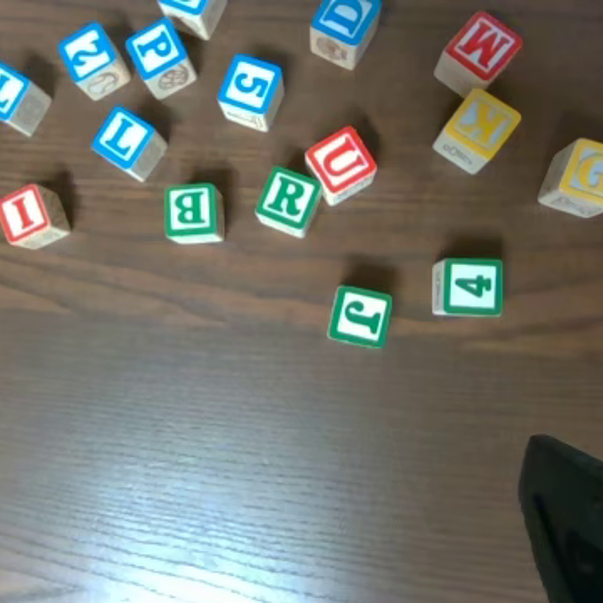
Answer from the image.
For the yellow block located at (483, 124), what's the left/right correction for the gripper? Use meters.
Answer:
0.137 meters to the right
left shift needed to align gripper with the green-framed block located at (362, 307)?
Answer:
Nope
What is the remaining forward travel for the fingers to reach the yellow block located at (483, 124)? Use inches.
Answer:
9.2 inches
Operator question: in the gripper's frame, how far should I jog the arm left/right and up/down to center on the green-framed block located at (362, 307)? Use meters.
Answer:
0.074 meters to the right and 0.057 meters down
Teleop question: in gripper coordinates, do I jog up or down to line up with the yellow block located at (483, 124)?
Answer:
Up
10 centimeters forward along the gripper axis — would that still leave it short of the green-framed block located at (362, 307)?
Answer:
Yep
